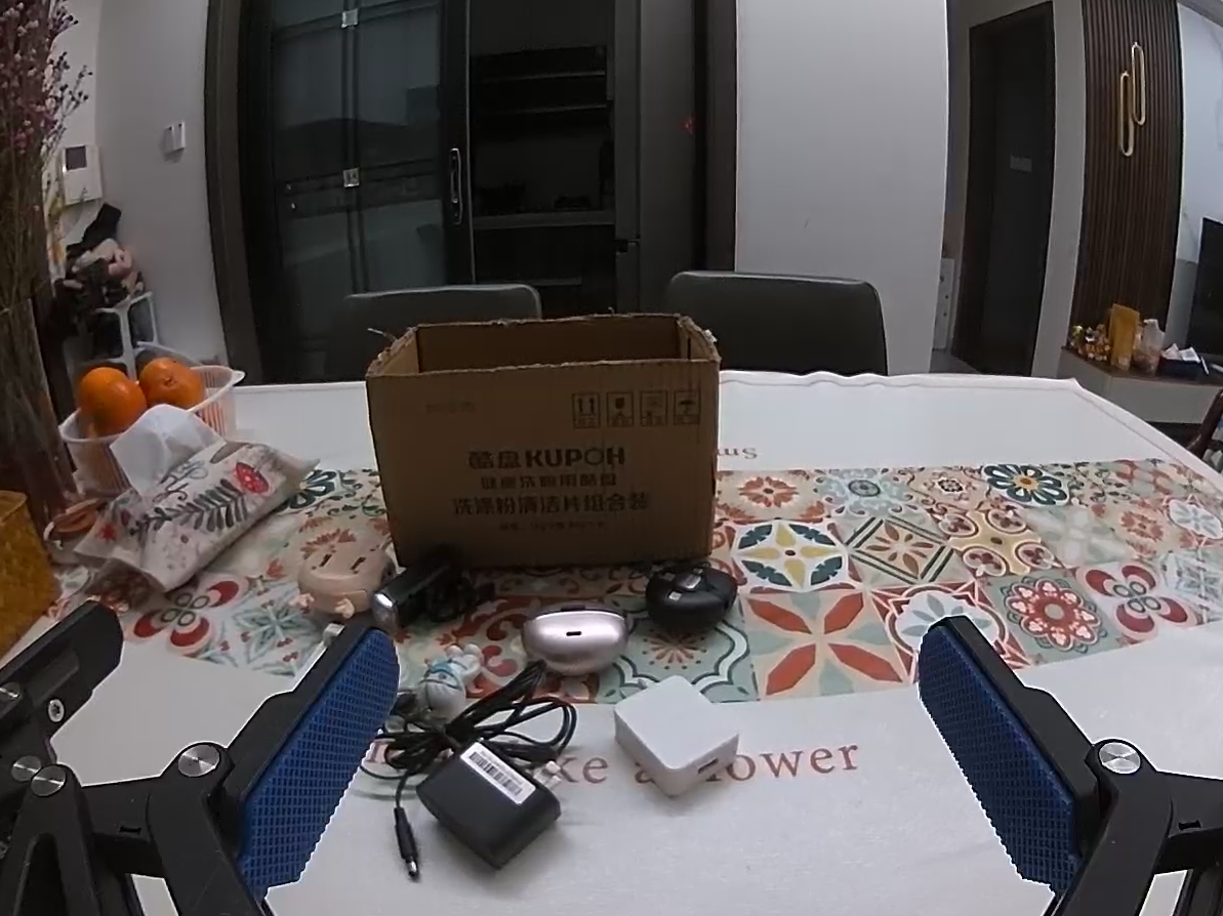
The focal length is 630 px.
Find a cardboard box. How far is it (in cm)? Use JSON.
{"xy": [529, 442], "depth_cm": 39.5}
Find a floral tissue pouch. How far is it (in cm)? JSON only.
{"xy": [164, 530], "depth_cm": 37.8}
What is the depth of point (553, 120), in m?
3.268
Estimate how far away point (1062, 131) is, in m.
2.260
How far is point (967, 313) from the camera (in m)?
3.526
